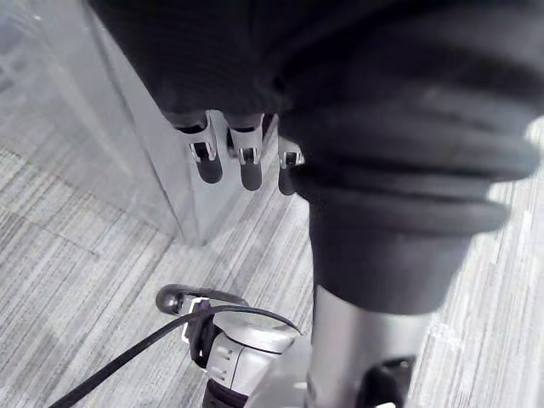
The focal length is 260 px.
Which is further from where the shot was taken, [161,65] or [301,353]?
[301,353]

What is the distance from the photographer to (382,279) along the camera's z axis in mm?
68

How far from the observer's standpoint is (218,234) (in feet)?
1.915

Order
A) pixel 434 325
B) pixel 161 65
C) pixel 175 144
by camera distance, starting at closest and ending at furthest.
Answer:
pixel 161 65
pixel 175 144
pixel 434 325

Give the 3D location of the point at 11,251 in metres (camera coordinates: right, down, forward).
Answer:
(-0.519, 0.074, 0.491)

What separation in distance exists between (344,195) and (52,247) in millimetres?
651

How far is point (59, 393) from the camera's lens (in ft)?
1.536

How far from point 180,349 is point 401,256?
585 mm

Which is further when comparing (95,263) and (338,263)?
(95,263)

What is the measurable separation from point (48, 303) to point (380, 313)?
25.42 inches

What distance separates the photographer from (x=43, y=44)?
0.105 meters

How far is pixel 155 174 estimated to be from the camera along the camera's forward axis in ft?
0.652

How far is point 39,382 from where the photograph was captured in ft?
1.521

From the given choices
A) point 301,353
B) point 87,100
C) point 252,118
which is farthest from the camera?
point 301,353

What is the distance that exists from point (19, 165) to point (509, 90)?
2.469 feet

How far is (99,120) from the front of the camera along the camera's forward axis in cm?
14.9

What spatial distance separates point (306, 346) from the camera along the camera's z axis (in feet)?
0.817

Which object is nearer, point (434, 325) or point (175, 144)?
point (175, 144)

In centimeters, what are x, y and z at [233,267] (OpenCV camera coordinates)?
(-10.7, 12.3, 57.9)

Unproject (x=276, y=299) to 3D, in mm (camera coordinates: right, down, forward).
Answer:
(-10, 199, 589)

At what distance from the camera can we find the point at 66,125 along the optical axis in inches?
7.14

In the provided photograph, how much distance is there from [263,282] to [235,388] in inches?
13.19

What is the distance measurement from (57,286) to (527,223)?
1290 mm
